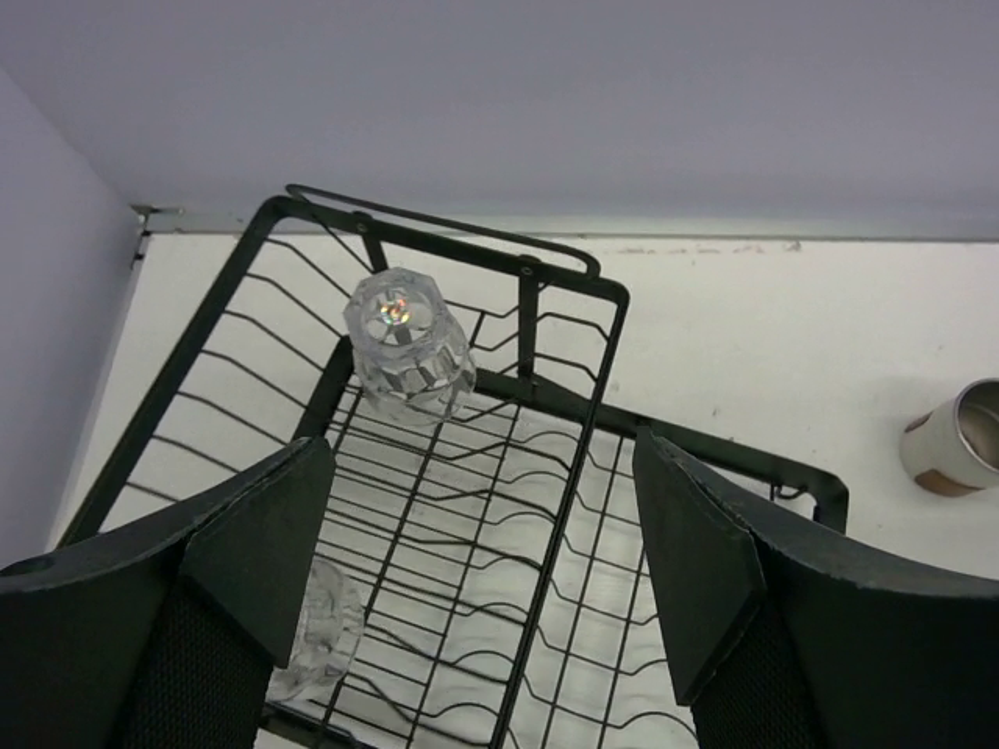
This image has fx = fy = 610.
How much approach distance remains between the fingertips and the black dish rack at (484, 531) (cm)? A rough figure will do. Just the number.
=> 15
